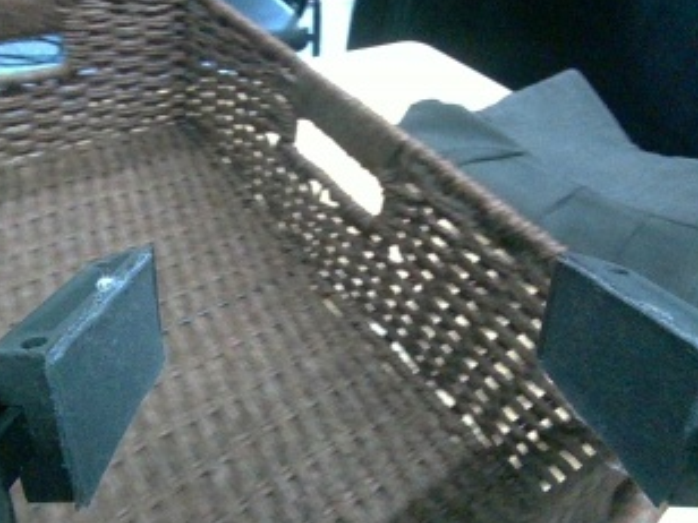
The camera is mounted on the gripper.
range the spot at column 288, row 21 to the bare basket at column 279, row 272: 96.2 cm.
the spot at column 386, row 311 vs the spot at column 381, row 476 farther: The spot at column 386, row 311.
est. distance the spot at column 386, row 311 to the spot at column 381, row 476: 8.6 cm.
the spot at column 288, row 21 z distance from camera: 109.6 cm.
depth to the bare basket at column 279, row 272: 31.0 cm.
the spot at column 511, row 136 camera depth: 41.3 cm.
